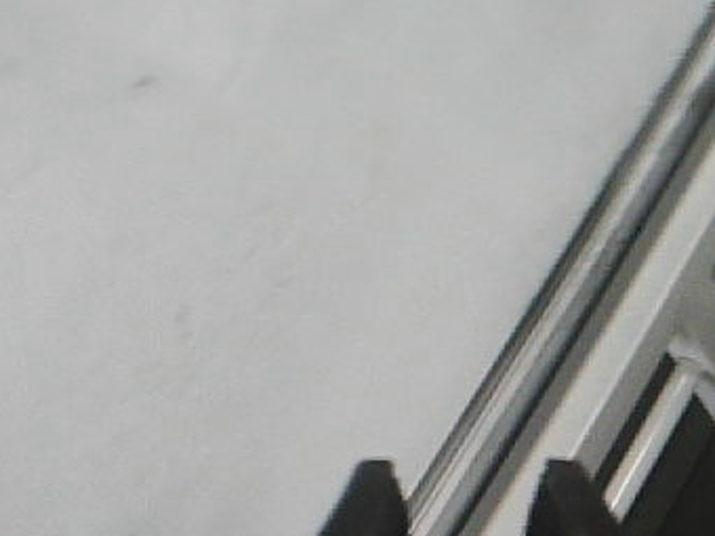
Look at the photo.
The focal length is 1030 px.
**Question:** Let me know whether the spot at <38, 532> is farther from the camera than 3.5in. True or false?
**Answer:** true

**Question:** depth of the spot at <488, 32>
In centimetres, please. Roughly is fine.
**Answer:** 23cm

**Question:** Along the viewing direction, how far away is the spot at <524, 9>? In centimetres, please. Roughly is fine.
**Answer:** 24cm

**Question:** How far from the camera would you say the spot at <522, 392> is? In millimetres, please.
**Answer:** 288mm

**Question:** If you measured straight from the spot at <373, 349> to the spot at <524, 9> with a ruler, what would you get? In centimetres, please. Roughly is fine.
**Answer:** 9cm

